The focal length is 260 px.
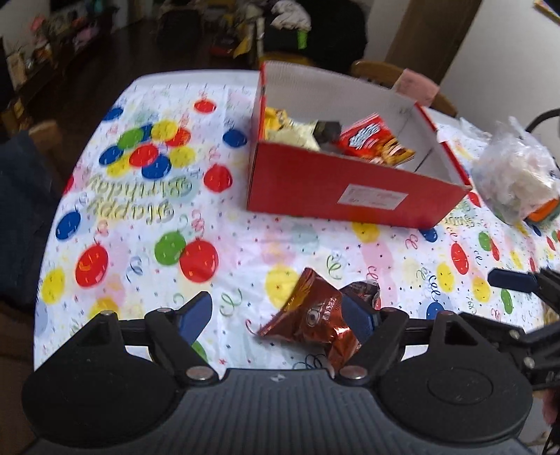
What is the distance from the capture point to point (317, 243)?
1.006 ft

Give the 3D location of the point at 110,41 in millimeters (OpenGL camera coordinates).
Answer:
(-2240, 2571, -2248)

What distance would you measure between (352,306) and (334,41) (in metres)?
2.04

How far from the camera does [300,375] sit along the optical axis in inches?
2.37

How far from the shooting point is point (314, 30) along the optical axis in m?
1.45

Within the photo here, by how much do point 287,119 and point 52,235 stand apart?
385 mm

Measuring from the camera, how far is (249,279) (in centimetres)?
26.8

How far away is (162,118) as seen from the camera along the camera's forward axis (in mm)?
383

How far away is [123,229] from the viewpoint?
0.878ft

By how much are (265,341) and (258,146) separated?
0.598ft

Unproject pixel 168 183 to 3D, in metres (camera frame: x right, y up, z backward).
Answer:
(-0.139, 0.064, -0.313)

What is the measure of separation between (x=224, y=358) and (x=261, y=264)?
10.7 centimetres

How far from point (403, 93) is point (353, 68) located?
0.22 m

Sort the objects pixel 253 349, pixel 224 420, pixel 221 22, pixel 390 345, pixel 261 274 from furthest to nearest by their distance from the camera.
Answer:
pixel 221 22, pixel 261 274, pixel 253 349, pixel 390 345, pixel 224 420

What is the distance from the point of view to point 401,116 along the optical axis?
1.336 feet

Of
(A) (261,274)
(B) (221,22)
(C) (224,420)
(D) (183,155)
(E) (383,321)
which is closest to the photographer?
(C) (224,420)

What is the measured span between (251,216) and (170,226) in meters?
0.10

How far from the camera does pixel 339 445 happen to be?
3.7cm

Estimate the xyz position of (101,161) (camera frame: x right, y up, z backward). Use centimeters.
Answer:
(-25.9, 10.6, -31.3)

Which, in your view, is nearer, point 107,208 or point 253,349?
point 253,349

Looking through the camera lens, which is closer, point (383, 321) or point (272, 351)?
point (383, 321)

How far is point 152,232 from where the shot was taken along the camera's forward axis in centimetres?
27.4

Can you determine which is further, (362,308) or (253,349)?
(253,349)
